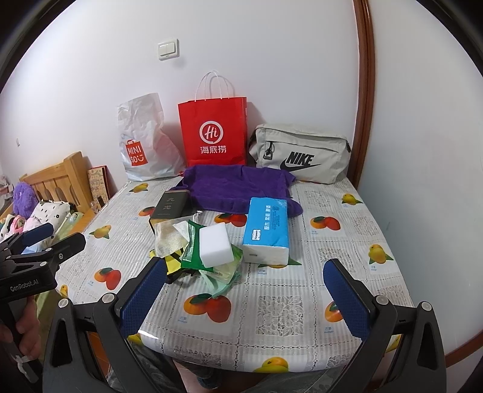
How wide is the white sponge block at pixel <215, 247> from the gripper's point of view? Measure in millimeters. Leave out the unit.
=> 49
How wide is the blue tissue pack at pixel <265, 238> from the gripper's point of view? Measure in millimeters. Leave out the unit.
=> 84
Pick the nearer of the red paper bag at pixel <213, 125> and the white sponge block at pixel <215, 247>.
=> white sponge block
For the purple towel at pixel <225, 189> and the blue tissue pack at pixel <265, 238>, whose distance to the camera is larger?
=> purple towel
